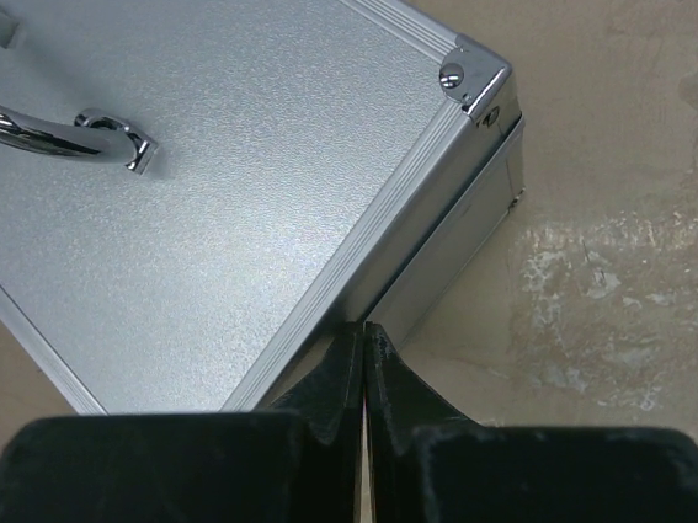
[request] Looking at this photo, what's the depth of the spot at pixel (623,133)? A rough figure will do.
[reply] 244 mm
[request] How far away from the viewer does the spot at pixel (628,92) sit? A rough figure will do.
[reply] 245 mm
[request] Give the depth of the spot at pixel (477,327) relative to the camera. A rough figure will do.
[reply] 265 mm
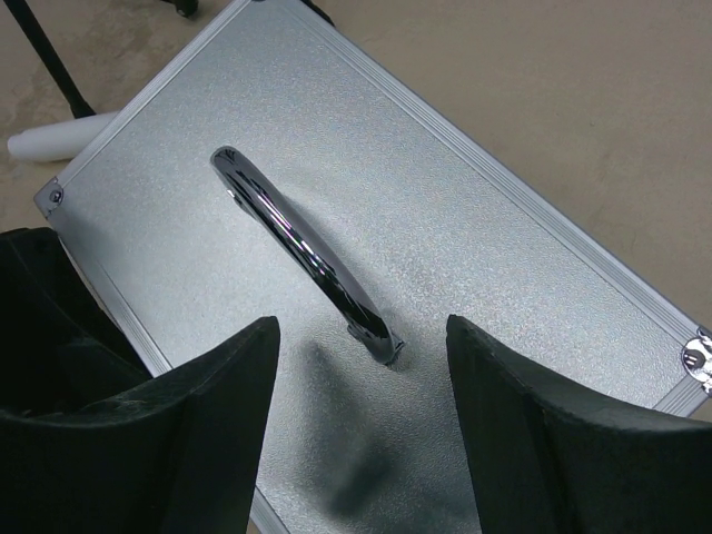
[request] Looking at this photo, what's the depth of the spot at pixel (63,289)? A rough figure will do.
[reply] 191 mm
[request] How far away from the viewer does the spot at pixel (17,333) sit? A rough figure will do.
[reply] 181 mm
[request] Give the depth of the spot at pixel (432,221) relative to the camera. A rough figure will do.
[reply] 165 mm
